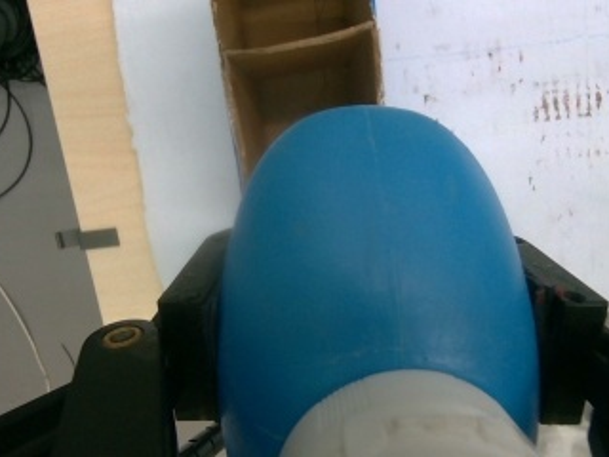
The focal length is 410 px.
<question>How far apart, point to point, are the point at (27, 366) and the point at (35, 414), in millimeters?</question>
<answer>~1431 millimeters</answer>
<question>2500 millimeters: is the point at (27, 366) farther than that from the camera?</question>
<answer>no</answer>
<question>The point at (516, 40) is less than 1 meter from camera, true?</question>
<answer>yes</answer>
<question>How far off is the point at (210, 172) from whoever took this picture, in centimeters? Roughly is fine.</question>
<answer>It's about 45 centimeters away.</answer>
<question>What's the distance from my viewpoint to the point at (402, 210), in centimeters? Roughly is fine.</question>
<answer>Looks like 7 centimeters.</answer>
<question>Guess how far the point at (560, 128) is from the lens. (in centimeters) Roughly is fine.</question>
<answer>42 centimeters.</answer>
